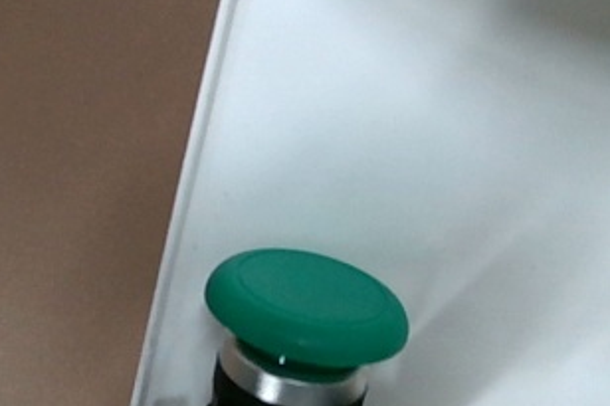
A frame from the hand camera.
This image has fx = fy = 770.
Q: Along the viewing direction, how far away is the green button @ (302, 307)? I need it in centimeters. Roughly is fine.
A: Maybe 14 cm.
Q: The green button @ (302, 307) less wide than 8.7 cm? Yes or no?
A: Yes.
